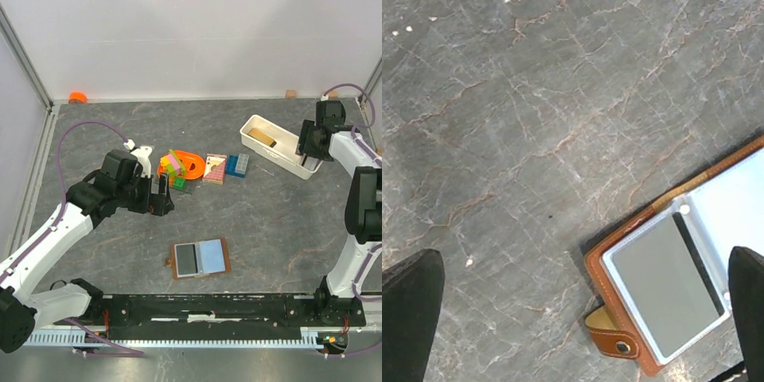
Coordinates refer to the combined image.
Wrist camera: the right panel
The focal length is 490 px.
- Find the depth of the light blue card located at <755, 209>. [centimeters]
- 32.6cm
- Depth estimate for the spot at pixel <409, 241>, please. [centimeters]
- 27.9cm
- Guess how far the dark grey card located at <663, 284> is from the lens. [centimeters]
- 31.5cm
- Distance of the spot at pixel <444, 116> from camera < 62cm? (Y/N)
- Y
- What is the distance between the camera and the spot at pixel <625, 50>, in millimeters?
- 296mm
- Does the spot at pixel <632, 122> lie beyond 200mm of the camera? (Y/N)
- Y
